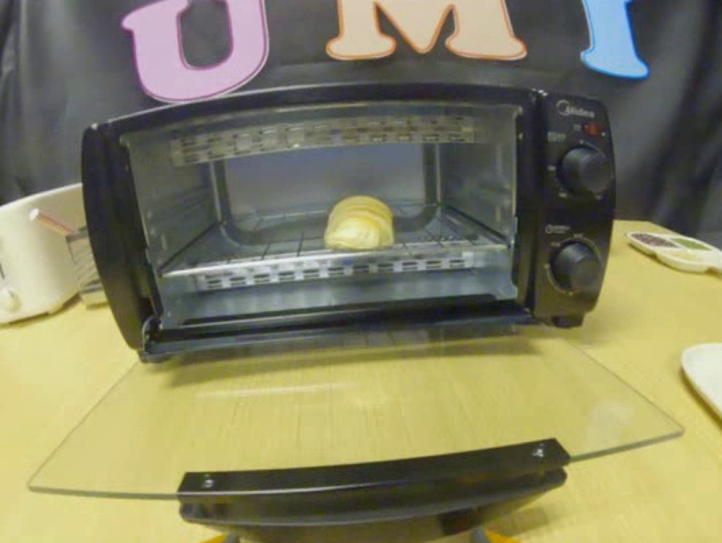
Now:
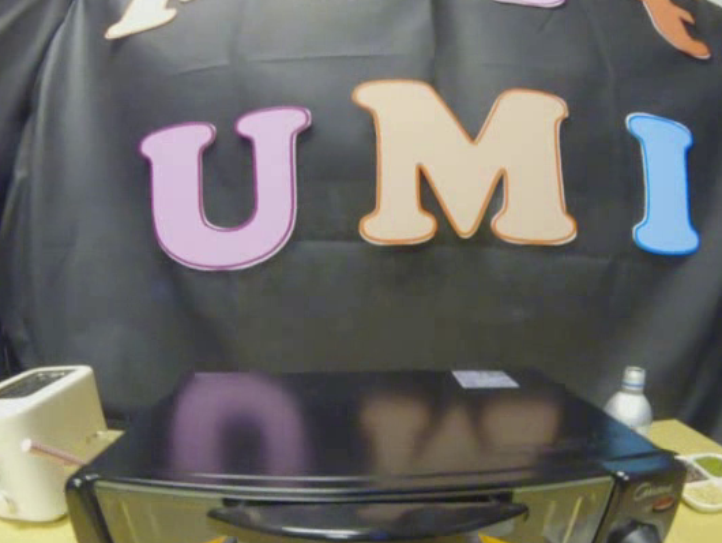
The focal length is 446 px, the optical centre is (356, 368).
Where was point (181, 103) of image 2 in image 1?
out of view
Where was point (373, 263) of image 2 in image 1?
[342, 78]
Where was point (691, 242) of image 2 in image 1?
[640, 70]
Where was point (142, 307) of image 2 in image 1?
hidden
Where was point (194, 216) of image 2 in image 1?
[175, 62]
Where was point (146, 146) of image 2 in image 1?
[127, 21]
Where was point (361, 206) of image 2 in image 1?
[327, 35]
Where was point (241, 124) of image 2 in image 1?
out of view
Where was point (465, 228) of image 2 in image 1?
[421, 45]
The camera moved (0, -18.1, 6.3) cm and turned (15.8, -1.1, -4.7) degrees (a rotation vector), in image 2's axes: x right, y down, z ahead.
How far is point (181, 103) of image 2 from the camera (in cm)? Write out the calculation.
Match in image 1: out of view, so can't triangulate
Depth ~ 59.0 cm
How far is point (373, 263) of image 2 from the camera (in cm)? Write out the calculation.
Match in image 1: (342, 78)
Lens distortion: too large to triangulate
Depth ~ 64.5 cm
